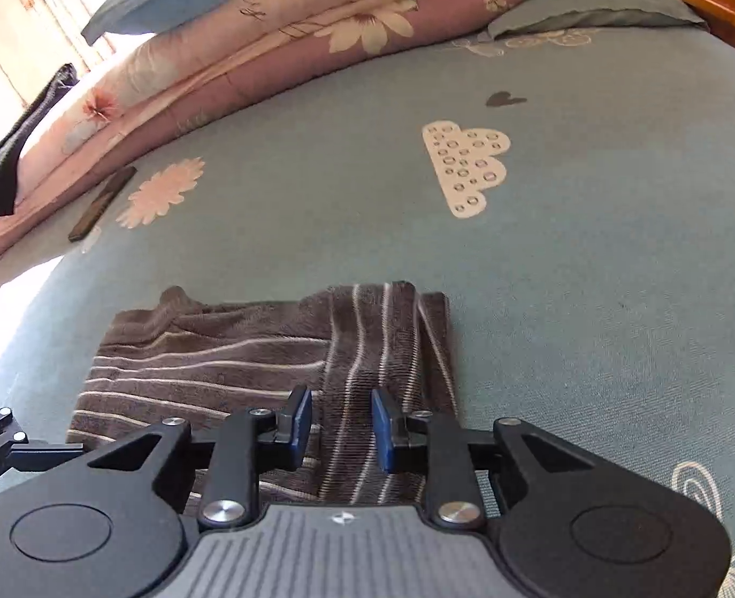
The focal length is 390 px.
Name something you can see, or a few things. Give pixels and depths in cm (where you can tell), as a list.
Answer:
- black garment [8,161]
- sweater [383,342]: 16.4 cm

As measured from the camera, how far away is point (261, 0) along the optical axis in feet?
1.443

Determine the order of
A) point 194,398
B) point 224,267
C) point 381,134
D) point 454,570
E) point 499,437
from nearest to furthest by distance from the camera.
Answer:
point 454,570, point 499,437, point 194,398, point 224,267, point 381,134

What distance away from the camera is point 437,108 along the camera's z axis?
36.3 centimetres

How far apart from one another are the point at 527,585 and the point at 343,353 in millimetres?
127

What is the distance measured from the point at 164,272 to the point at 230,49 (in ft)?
1.276

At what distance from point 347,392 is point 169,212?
1.194ft

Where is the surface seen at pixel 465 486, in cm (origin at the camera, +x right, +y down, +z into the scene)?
(1.8, 3.3, 6.3)

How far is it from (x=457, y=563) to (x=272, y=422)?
6.0cm

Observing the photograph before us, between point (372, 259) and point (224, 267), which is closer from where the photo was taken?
point (372, 259)

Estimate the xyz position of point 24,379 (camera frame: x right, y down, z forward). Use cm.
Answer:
(-38.3, 9.1, 31.8)

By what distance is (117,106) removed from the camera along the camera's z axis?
52.1 cm

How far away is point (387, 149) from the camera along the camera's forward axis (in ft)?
1.110

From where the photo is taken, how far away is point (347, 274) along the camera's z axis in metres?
0.258

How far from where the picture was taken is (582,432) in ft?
0.508

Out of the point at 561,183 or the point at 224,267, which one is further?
the point at 224,267

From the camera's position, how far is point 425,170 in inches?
11.84

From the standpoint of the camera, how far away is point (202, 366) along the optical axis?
0.608 feet
